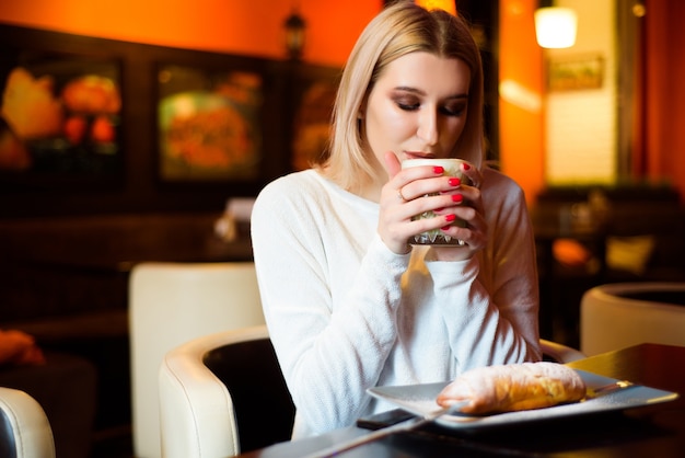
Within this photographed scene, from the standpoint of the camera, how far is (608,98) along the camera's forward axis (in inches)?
327

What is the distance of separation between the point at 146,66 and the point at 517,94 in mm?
4016

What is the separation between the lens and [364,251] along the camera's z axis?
5.03ft

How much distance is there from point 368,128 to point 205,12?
4767 mm

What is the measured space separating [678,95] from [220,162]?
15.1 feet

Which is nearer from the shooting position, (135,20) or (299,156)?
(135,20)

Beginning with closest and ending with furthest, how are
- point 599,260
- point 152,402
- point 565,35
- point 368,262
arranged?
point 368,262 < point 152,402 < point 599,260 < point 565,35

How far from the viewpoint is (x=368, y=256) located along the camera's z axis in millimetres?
1308

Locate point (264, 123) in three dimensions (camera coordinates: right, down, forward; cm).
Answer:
(-59, -80, 636)

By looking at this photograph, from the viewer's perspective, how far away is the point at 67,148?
16.8 feet

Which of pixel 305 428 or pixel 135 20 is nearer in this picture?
pixel 305 428

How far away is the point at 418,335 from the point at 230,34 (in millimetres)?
5089

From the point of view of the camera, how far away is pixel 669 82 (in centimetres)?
809

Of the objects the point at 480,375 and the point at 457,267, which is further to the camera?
the point at 457,267

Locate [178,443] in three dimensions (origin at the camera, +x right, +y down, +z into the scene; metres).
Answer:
(-0.26, 0.33, 1.31)

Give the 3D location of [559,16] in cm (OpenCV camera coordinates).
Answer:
(182, -177, 705)

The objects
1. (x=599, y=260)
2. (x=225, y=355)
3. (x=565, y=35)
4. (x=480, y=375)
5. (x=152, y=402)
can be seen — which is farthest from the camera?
(x=565, y=35)

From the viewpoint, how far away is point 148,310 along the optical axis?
2973mm

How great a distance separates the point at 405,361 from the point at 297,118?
5.22 metres

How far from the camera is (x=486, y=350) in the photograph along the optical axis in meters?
1.45

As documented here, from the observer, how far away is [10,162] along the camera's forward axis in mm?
4844

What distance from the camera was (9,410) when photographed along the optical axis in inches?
51.5

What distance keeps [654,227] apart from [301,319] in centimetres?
651
